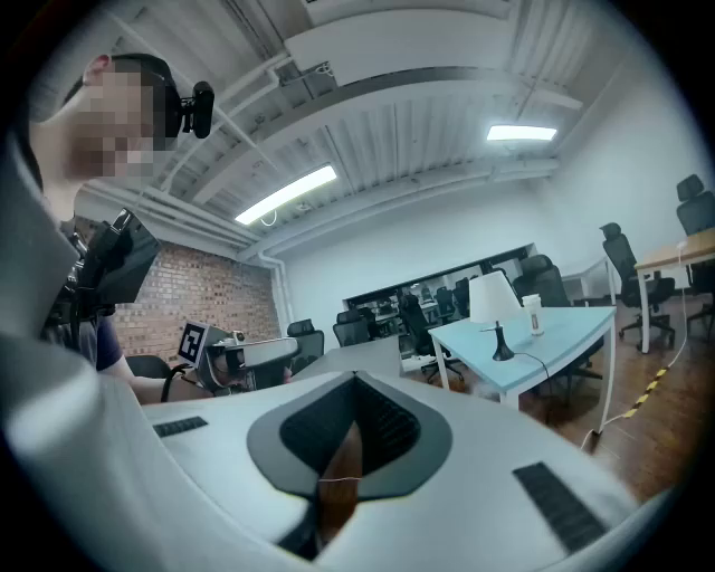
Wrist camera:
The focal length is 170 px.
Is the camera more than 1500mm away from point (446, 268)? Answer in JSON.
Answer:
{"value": true}
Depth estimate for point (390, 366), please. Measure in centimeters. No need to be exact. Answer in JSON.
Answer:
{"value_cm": 95}
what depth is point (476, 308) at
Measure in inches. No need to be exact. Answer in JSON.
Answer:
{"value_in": 23}
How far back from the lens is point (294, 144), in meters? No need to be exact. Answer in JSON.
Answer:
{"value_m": 1.44}
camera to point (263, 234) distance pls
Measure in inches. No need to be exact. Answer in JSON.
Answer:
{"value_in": 100}
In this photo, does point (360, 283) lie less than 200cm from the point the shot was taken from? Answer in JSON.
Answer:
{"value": false}
